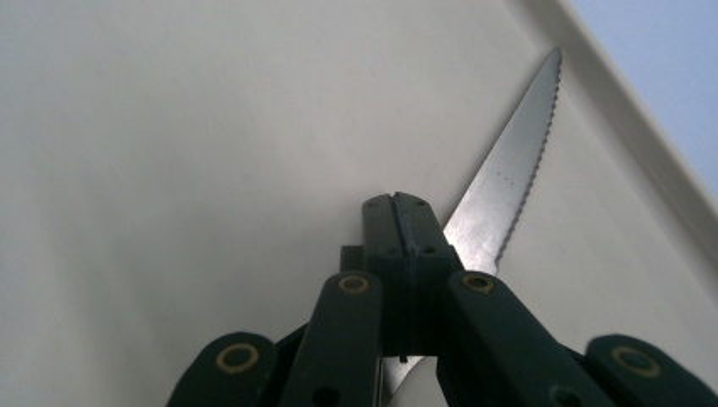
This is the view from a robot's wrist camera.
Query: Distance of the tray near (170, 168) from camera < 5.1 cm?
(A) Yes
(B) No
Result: (B)
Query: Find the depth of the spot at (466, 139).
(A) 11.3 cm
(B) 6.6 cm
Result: (A)
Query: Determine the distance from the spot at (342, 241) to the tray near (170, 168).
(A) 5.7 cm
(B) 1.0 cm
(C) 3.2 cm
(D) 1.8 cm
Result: (A)
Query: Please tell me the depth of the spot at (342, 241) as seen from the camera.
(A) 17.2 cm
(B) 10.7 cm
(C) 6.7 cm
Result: (B)
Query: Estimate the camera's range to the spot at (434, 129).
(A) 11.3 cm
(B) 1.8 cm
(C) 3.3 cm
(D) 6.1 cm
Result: (A)
